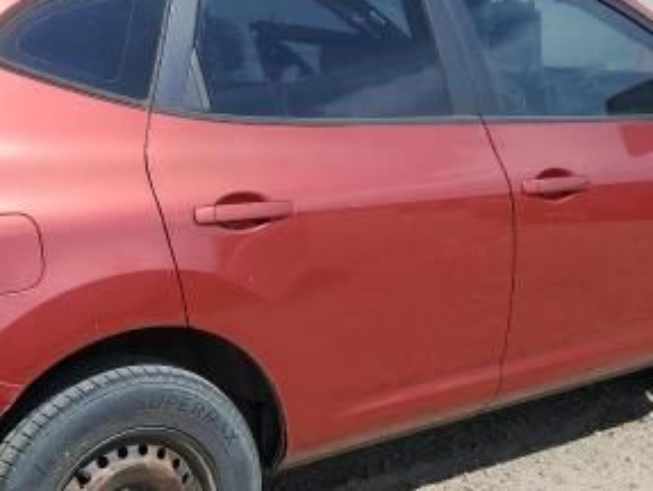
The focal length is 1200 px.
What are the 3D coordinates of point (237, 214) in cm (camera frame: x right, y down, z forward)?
(-22, -8, 294)

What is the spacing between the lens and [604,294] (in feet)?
12.6

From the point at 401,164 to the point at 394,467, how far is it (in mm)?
1322

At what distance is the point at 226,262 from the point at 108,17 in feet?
2.19

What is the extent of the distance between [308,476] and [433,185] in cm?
128

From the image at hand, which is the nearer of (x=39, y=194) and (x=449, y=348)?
(x=39, y=194)

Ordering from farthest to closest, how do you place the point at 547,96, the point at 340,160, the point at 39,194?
the point at 547,96, the point at 340,160, the point at 39,194

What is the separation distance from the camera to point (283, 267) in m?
3.03

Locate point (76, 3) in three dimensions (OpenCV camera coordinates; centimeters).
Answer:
(-61, -59, 290)

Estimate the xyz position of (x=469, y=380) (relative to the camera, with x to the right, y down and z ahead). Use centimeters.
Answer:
(42, 40, 358)

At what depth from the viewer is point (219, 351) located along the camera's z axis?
3075mm

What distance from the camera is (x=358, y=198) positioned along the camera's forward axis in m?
3.17

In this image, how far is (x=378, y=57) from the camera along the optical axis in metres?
3.40

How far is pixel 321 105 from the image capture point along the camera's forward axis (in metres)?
3.23

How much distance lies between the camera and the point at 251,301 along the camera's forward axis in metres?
2.99

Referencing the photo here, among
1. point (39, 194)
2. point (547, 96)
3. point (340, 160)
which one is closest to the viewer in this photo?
point (39, 194)

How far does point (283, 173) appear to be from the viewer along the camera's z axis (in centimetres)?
305

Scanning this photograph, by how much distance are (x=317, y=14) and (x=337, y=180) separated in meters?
0.50

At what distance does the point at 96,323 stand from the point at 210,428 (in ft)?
1.47

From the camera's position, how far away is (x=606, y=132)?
381 cm

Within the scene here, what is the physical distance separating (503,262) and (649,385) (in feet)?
5.89

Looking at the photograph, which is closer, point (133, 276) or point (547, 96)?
point (133, 276)

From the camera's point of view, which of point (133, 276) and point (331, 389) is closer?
point (133, 276)
